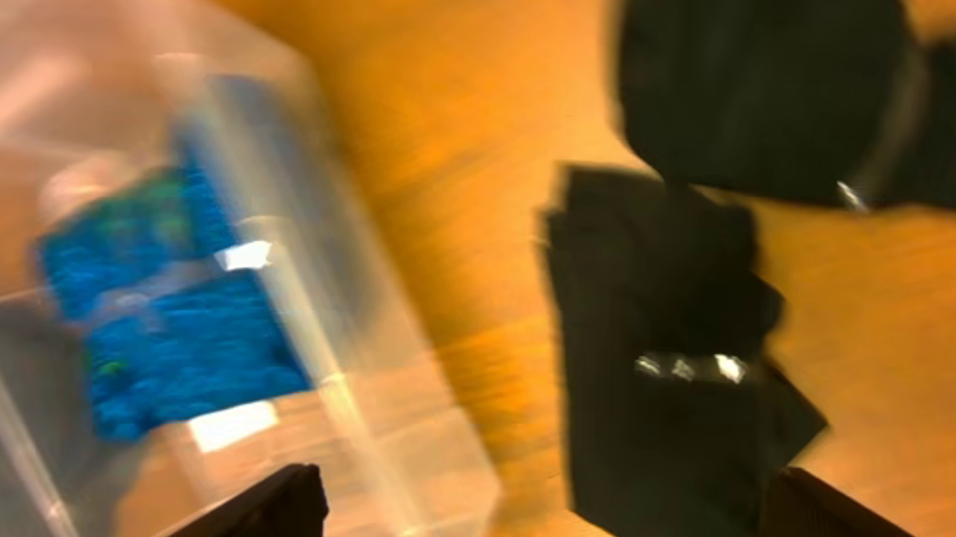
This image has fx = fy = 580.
Point the gripper at the container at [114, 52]: going by the camera picture, up or down? Tell me briefly.
Up in the wrist-cam view.
So is the container left of the fingers, or right of them? Tell me briefly.
It's left for the container.
From the wrist camera, does the sparkly blue garment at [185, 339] show up left or right of the gripper? Tell me briefly.
The answer is left.
Along the gripper's pointing direction, how far is the fingertip plane from the sparkly blue garment? Tell me briefly.
27.3 centimeters from the fingertips.
If the gripper moves 14 centimeters in the direction it points, is it still short of the container, or not? (Y/N)
Y
